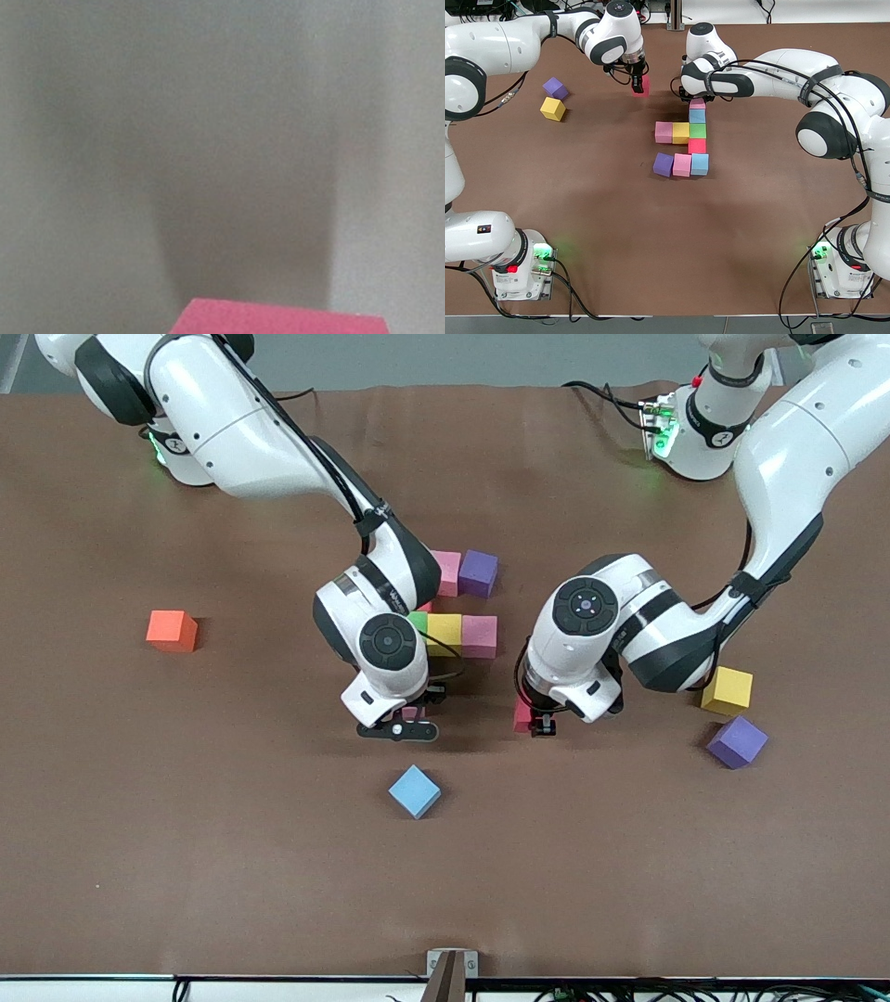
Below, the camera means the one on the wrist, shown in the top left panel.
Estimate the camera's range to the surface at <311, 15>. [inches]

9.3

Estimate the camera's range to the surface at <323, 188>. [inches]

9.4

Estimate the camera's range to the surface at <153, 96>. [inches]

9.7

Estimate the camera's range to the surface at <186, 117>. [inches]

9.6

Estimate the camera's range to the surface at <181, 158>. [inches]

9.7

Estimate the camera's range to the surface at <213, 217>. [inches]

9.7

